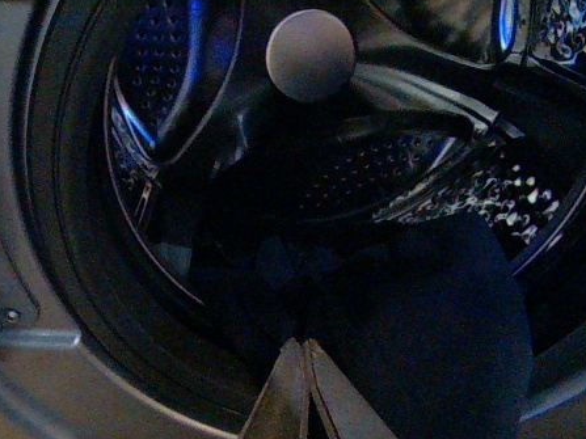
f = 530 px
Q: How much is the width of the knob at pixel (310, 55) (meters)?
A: About 0.107 meters, judging by the image.
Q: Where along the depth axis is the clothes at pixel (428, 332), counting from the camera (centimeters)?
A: About 32.4 centimeters.
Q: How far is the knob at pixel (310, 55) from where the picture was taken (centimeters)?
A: 63.4 centimeters, roughly.
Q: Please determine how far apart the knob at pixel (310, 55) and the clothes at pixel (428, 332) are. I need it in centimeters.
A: 42.7 centimeters
